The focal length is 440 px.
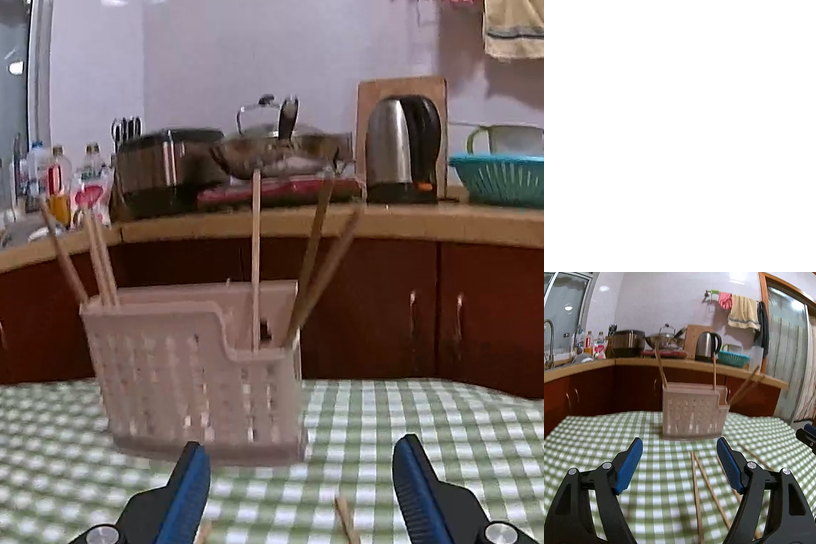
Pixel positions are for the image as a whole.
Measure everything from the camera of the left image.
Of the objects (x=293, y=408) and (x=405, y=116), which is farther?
(x=405, y=116)

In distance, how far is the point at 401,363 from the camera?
2.201ft

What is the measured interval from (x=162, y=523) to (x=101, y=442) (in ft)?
1.24

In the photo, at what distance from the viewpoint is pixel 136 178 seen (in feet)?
3.62

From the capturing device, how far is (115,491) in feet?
1.05

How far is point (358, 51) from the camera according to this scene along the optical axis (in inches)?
46.30

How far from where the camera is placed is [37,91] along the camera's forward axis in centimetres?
141.8

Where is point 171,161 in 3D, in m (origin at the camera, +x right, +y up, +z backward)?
(-0.257, 0.290, -1.095)

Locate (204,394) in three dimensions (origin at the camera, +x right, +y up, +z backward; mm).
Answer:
(-55, -97, -340)

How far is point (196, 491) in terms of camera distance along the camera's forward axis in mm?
99

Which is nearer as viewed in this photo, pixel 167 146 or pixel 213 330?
pixel 213 330

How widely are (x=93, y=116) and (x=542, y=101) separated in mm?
1504

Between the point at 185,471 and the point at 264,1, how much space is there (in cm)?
156.7

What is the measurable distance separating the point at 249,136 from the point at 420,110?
1.235 ft

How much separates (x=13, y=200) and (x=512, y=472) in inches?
58.36

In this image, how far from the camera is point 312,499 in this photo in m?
0.30

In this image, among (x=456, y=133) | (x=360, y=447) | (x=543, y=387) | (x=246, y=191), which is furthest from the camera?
(x=456, y=133)

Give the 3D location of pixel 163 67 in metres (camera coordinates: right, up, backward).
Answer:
(-0.440, 0.843, -1.620)

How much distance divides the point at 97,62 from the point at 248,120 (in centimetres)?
100.5

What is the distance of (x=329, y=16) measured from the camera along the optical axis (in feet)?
3.94

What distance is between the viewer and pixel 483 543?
6.4cm

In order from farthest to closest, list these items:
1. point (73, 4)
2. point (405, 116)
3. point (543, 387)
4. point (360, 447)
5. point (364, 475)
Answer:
1. point (73, 4)
2. point (405, 116)
3. point (543, 387)
4. point (360, 447)
5. point (364, 475)

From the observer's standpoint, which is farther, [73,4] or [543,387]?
[73,4]
